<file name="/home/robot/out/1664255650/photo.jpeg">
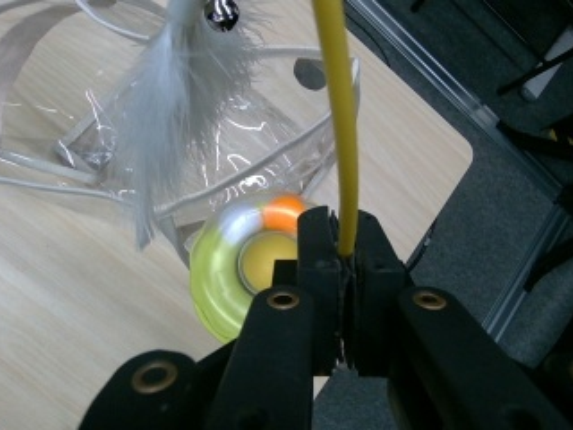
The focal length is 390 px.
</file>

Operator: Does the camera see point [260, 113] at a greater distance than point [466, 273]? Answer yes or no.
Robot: no
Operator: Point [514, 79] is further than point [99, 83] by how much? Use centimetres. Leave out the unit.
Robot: 91.6
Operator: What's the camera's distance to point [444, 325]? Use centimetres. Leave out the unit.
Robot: 6.4
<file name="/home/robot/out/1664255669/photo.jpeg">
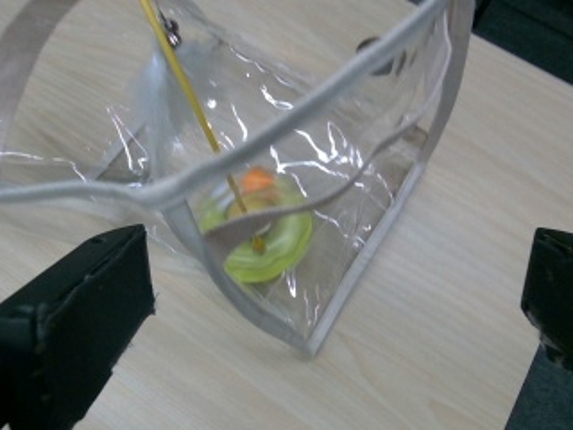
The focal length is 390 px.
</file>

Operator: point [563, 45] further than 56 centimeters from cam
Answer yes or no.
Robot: yes
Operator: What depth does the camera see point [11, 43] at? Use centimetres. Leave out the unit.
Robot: 38.9
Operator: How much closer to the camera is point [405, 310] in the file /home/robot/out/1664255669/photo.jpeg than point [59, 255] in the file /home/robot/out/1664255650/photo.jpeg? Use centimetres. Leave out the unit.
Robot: 9.6
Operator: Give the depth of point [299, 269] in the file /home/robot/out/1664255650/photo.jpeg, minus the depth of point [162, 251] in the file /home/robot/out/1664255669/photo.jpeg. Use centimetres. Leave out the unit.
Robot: -24.7
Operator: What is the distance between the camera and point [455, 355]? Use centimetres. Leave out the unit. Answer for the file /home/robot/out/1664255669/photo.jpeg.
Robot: 30.5
